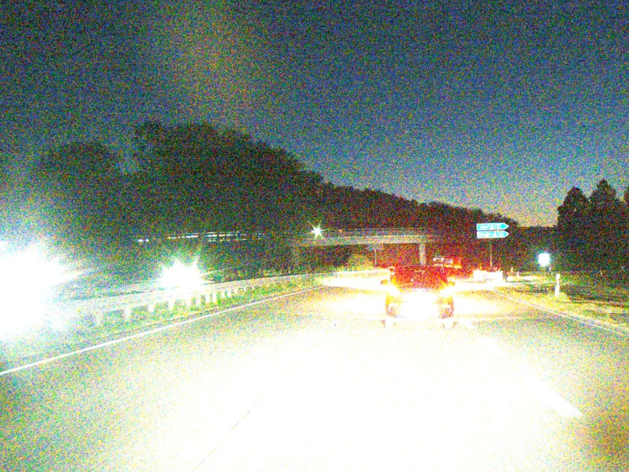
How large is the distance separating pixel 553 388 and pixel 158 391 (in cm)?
486

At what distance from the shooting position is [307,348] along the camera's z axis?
15.3m

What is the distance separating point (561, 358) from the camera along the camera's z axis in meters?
14.0

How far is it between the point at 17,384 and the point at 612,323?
15.4m

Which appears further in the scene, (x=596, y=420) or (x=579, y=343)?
(x=579, y=343)

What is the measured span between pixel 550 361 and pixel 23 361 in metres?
8.28

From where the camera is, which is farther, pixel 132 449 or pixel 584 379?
pixel 584 379

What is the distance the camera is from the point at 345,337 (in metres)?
17.7

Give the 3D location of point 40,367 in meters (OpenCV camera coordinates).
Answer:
(-3.89, 1.80, 12.56)

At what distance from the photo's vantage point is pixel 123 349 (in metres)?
15.0

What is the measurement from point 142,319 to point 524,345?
10.7 metres

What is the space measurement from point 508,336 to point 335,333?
3765mm

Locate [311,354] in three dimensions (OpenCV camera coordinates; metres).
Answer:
(-0.04, 1.90, 14.28)

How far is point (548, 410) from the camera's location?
895 centimetres

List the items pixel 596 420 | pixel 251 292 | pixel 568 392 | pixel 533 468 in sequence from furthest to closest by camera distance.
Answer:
pixel 251 292
pixel 568 392
pixel 596 420
pixel 533 468

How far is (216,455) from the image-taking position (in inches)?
271

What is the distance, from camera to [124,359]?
13644mm

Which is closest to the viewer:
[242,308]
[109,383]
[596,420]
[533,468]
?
[533,468]

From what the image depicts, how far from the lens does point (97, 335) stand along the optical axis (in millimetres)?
18015

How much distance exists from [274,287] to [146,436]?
3646 centimetres

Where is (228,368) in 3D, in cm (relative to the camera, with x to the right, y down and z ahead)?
(-123, 183, 1238)

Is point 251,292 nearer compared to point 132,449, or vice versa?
point 132,449

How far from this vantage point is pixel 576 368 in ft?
41.3
